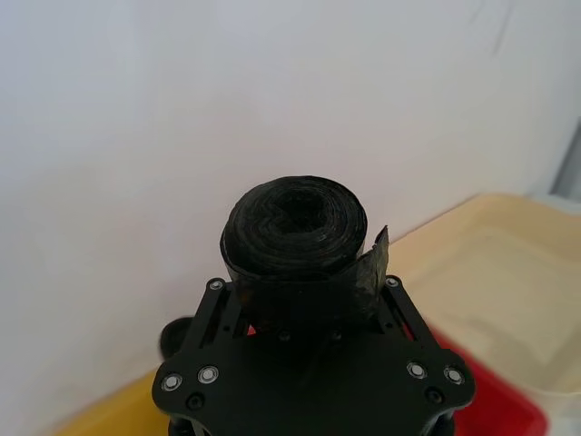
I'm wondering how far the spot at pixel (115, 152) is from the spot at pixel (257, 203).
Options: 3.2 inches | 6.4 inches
6.4 inches
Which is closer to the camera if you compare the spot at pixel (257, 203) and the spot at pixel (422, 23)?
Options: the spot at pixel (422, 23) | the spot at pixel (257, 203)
the spot at pixel (257, 203)
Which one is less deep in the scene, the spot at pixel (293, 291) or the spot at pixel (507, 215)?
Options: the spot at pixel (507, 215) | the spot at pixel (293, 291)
the spot at pixel (293, 291)
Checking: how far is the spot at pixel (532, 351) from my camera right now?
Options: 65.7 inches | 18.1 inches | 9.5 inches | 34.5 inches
18.1 inches
